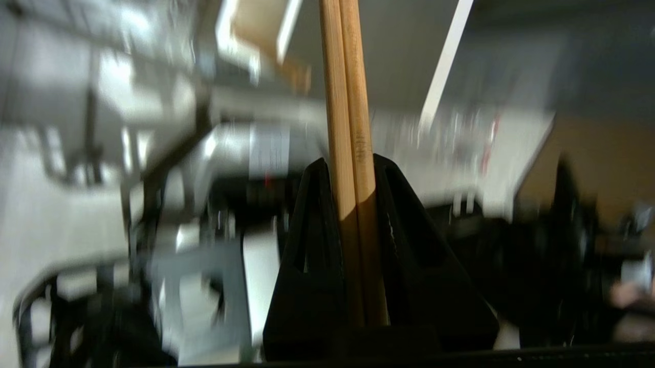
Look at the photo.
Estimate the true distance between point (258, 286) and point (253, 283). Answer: 0.8 cm
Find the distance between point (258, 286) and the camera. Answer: 45.9 cm
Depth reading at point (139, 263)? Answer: 39.5 cm
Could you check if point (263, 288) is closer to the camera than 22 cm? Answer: No
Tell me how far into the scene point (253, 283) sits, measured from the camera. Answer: 45.8 cm
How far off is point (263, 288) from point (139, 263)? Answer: 15.8 cm
